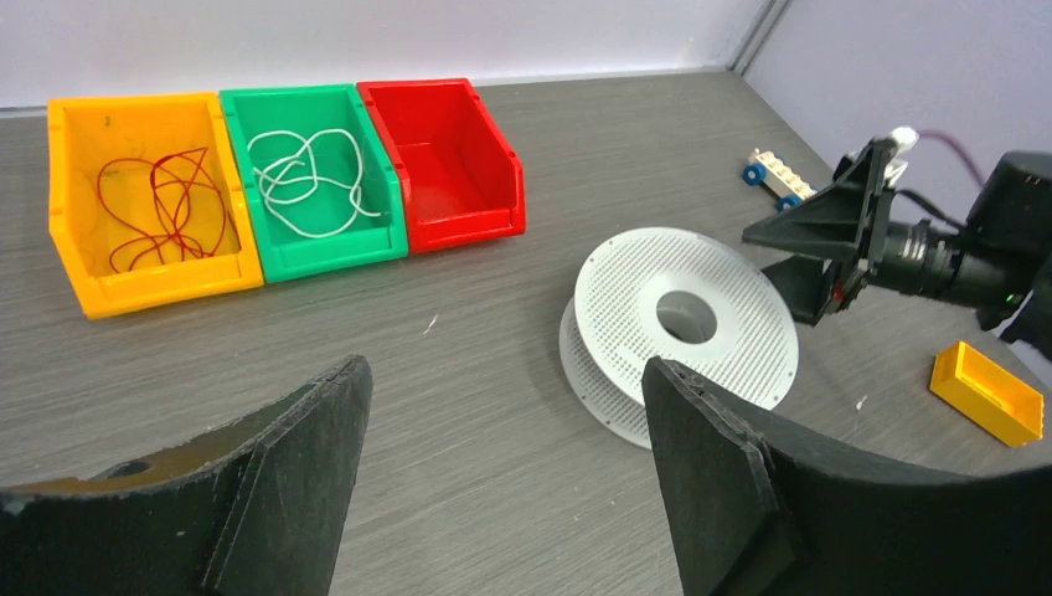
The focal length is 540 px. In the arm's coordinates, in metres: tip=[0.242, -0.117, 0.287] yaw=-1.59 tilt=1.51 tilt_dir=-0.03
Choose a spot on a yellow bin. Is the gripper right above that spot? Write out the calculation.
Yellow bin: pixel (60, 186)
Going straight down, the gripper lands at: (425, 562)
Error right in the image ≈ -0.288 m
Error up in the image ≈ 0.215 m
Image right, in the arm's axes = (cos(yaw), sin(yaw)) = (cos(-1.59), sin(-1.59)) = (-0.019, -1.000)
Image up, in the arm's axes = (-sin(yaw), cos(yaw)) = (1.000, -0.019)
Move = error right × image right + error up × image up = -0.288 × (-0.019, -1.000) + 0.215 × (1.000, -0.019) = (0.220, 0.284) m
Goal = tip + move = (0.242, -0.117) + (0.220, 0.284) = (0.462, 0.167) m
Length of the move = √(0.220² + 0.284²) = 0.359 m
Lined up (within 0.02 m)? 0.359 ≥ 0.02, so no
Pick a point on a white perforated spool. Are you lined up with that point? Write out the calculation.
White perforated spool: pixel (622, 299)
Going straight down, the gripper lands at: (425, 562)
Error right in the image ≈ 0.141 m
Error up in the image ≈ 0.201 m
Image right, in the arm's axes = (cos(yaw), sin(yaw)) = (cos(-1.59), sin(-1.59)) = (-0.019, -1.000)
Image up, in the arm's axes = (-sin(yaw), cos(yaw)) = (1.000, -0.019)
Move = error right × image right + error up × image up = 0.141 × (-0.019, -1.000) + 0.201 × (1.000, -0.019) = (0.198, -0.145) m
Goal = tip + move = (0.242, -0.117) + (0.198, -0.145) = (0.440, -0.262) m
Length of the move = √(0.198² + (-0.145)²) = 0.245 m
Lined up (within 0.02 m)? 0.245 ≥ 0.02, so no
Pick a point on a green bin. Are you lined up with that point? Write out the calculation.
Green bin: pixel (237, 138)
Going straight down, the gripper lands at: (425, 562)
Error right in the image ≈ -0.196 m
Error up in the image ≈ 0.299 m
Image right, in the arm's axes = (cos(yaw), sin(yaw)) = (cos(-1.59), sin(-1.59)) = (-0.019, -1.000)
Image up, in the arm's axes = (-sin(yaw), cos(yaw)) = (1.000, -0.019)
Move = error right × image right + error up × image up = -0.196 × (-0.019, -1.000) + 0.299 × (1.000, -0.019) = (0.303, 0.190) m
Goal = tip + move = (0.242, -0.117) + (0.303, 0.190) = (0.545, 0.073) m
Length of the move = √(0.303² + 0.190²) = 0.358 m
Lined up (within 0.02 m)? 0.358 ≥ 0.02, so no
